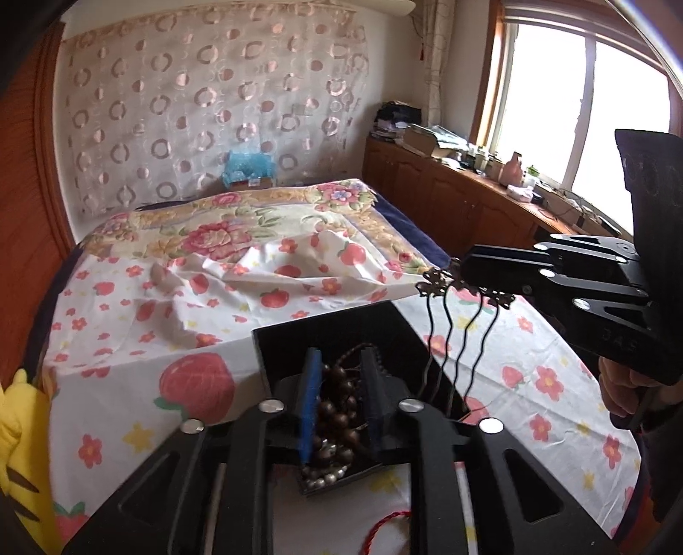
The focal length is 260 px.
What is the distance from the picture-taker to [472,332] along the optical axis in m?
0.30

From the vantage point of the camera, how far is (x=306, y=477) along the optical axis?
0.12 metres

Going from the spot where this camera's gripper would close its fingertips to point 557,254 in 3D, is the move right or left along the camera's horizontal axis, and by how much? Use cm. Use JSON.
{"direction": "right", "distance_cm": 13.2}

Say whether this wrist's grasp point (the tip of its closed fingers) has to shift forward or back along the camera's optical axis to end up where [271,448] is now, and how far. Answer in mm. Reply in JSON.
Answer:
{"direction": "back", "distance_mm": 66}

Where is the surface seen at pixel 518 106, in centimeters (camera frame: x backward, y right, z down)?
(-118.3, 125.1, -129.8)

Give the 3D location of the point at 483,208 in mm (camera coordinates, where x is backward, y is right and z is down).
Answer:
(-1226, 768, -444)

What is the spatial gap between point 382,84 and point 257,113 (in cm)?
103.2

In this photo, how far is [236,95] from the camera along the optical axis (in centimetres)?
129.8

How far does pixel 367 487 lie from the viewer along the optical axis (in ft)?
0.52

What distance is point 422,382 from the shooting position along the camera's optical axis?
0.20 meters

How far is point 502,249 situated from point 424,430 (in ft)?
0.37

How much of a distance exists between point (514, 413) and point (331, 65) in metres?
2.12

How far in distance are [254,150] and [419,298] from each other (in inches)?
71.40

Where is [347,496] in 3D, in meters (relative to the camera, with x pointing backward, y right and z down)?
(-0.152, 0.005, 0.153)

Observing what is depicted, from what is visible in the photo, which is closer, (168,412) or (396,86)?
(168,412)

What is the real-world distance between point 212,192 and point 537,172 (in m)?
2.16

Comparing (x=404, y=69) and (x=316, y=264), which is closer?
(x=316, y=264)

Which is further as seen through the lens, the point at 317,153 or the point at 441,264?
the point at 317,153

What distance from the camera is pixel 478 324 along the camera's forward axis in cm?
31.2

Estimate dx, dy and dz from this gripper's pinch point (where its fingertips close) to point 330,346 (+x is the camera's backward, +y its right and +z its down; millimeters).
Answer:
(-92, -9, 13)

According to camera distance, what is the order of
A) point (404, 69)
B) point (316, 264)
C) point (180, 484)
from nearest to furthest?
point (180, 484) → point (316, 264) → point (404, 69)

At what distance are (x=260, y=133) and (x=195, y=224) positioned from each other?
1057 mm

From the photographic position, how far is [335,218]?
3.598 feet

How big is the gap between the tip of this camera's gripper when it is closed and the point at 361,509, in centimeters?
12.9

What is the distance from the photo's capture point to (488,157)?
54.71 inches

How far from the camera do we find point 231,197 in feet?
3.66

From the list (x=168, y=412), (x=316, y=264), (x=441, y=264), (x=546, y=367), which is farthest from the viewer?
(x=441, y=264)
